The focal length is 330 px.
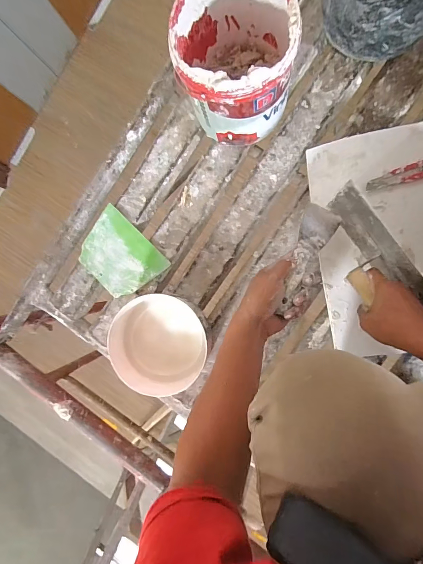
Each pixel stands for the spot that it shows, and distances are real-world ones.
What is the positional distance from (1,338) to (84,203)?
1.061 feet

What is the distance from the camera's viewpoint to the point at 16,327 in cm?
70.1

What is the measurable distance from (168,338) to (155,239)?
0.19m

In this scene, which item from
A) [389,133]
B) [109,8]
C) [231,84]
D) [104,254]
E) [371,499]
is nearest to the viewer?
[371,499]

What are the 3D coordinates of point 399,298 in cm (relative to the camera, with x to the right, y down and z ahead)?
(25.6, 2.3, 45.2)

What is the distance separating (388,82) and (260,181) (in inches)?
10.95

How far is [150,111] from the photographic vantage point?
0.64 meters

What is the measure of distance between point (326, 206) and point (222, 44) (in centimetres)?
33.5

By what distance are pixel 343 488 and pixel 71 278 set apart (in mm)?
592

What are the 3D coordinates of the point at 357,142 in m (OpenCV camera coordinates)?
(0.247, -0.236, 0.563)

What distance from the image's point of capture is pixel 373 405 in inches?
9.39

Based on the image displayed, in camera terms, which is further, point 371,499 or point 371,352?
point 371,352

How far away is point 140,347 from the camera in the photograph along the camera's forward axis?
0.63 m

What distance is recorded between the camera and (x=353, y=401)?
0.794ft

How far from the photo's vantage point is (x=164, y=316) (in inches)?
25.35

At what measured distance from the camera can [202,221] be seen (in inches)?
25.14

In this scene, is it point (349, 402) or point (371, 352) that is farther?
point (371, 352)

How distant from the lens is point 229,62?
59.5 centimetres

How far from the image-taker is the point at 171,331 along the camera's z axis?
642 millimetres

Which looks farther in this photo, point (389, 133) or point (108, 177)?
point (108, 177)

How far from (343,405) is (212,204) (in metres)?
0.47

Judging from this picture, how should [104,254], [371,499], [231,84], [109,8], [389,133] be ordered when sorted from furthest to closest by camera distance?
[109,8] → [104,254] → [389,133] → [231,84] → [371,499]

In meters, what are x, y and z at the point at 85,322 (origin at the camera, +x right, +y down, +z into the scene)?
(-0.256, 0.082, 0.674)
